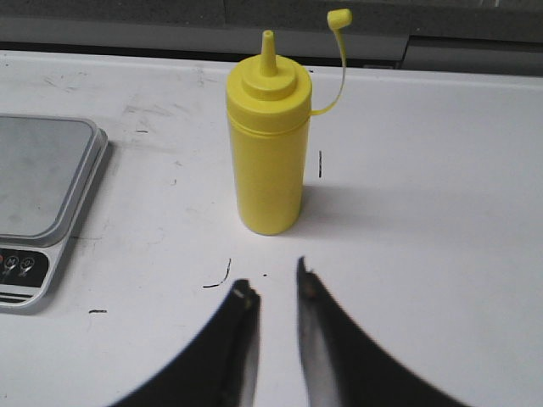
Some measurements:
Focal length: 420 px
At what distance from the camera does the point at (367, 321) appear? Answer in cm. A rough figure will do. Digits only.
36
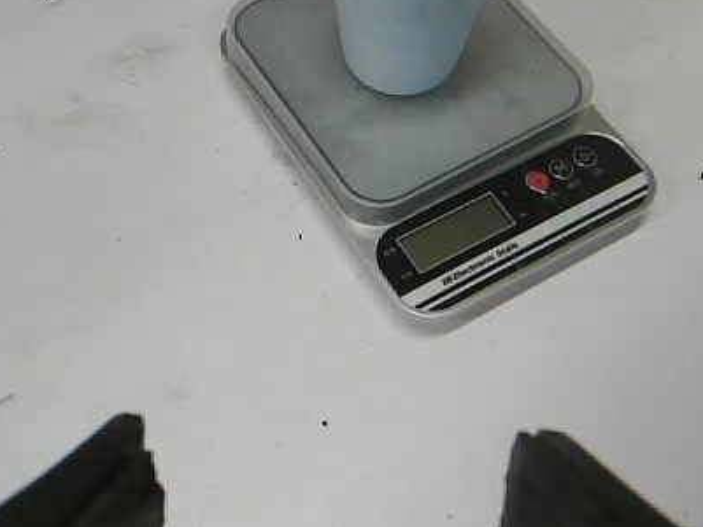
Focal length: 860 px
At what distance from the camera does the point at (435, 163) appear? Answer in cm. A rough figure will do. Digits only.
40
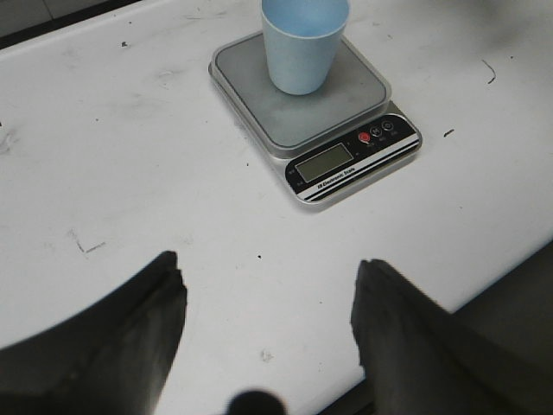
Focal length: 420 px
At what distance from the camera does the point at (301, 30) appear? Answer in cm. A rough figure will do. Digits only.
41
